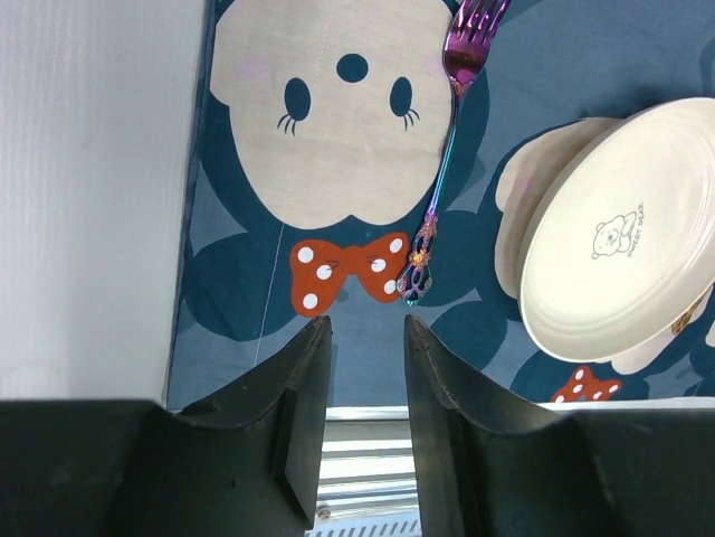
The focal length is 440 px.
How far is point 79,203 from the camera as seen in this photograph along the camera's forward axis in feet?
0.671

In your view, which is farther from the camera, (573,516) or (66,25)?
(66,25)

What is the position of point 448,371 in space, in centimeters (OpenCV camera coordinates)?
(1.8, 2.2, 9.4)

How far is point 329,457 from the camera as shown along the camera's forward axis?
1.117 feet

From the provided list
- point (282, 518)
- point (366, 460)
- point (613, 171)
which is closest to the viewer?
point (282, 518)

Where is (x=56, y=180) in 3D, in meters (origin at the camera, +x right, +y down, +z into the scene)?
(-0.140, -0.040, 0.197)

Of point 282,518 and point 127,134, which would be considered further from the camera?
point 127,134

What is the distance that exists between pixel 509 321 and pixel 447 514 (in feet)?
0.909

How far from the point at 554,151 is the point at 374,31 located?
136mm

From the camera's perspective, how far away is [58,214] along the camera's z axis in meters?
0.204

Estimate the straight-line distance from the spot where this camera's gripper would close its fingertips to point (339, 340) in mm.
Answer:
142

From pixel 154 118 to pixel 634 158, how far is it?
11.46 inches

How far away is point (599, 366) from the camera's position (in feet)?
1.291

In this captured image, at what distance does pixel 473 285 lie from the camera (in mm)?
302

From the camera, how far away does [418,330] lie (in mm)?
123

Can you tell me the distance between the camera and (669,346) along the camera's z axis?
0.417m

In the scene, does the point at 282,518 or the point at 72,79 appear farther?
the point at 72,79

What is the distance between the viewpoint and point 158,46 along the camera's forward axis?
0.186 m

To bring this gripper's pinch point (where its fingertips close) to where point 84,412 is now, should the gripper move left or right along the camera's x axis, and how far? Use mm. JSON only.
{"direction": "left", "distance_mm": 23}

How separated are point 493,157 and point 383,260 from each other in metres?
0.090

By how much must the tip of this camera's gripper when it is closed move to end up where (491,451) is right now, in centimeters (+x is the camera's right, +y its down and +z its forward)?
(1.3, 0.1, -10.2)

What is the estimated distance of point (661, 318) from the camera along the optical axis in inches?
14.03

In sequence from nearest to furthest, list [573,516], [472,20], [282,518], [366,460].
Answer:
[573,516] < [282,518] < [472,20] < [366,460]

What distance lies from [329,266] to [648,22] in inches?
9.22

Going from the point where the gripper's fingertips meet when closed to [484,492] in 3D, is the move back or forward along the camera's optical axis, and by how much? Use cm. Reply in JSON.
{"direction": "back", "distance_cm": 9.6}

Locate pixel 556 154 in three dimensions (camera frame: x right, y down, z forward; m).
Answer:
(0.122, -0.072, 0.272)

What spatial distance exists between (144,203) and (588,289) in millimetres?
313
